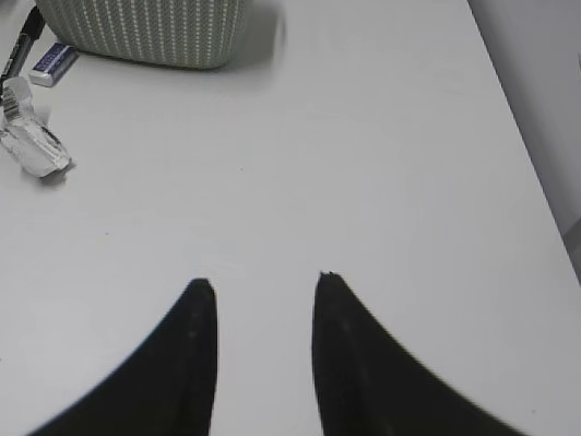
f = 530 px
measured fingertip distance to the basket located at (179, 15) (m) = 0.391
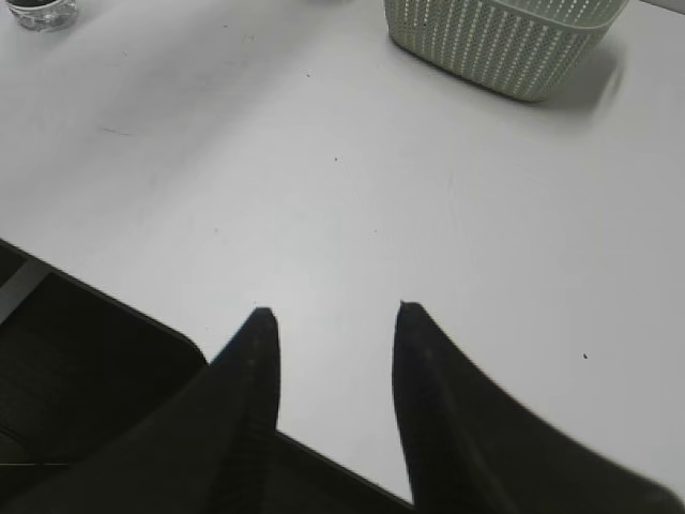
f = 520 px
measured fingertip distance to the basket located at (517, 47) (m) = 0.389
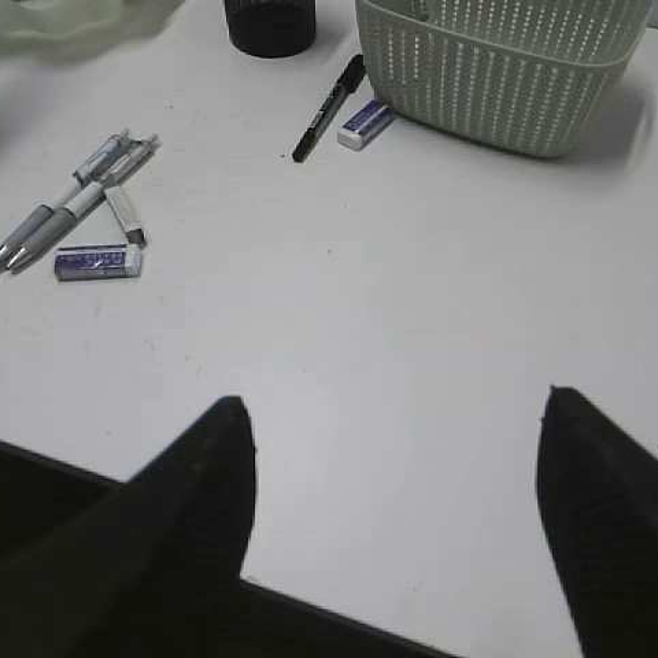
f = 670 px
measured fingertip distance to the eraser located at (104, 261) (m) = 0.358
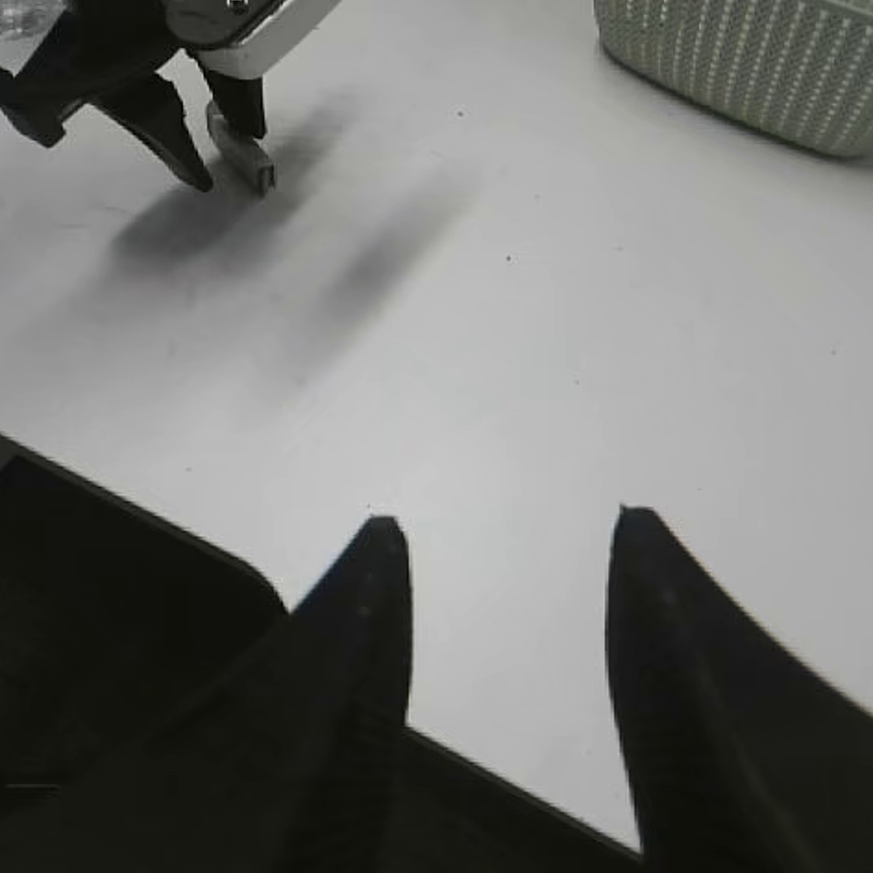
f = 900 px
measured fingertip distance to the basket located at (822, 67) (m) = 0.389
